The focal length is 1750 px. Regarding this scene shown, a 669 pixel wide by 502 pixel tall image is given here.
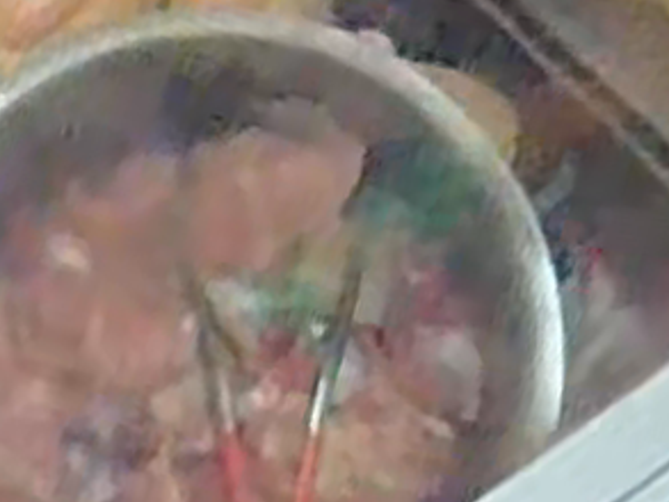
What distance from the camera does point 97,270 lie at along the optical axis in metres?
0.891

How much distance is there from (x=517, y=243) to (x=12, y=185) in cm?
25.9

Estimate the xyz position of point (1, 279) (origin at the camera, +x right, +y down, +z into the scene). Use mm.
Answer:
(-174, 15, 902)

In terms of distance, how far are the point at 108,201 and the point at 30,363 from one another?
0.305 ft

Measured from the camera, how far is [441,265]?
0.896 meters

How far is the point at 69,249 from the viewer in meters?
0.896

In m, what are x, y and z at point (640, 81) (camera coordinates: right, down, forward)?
(0.157, -0.088, 0.929)

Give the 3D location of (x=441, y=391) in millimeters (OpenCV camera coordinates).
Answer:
(54, 71, 887)

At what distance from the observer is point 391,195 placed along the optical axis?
90.0 centimetres

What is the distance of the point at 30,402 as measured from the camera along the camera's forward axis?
2.885ft

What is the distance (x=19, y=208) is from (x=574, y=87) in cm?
29.9

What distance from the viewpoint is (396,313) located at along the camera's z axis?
89.6 centimetres

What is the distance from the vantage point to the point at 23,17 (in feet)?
3.079

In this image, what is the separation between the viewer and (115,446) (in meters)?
0.872

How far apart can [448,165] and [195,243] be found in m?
0.134

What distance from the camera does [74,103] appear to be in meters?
0.896

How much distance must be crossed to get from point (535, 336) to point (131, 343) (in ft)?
0.656
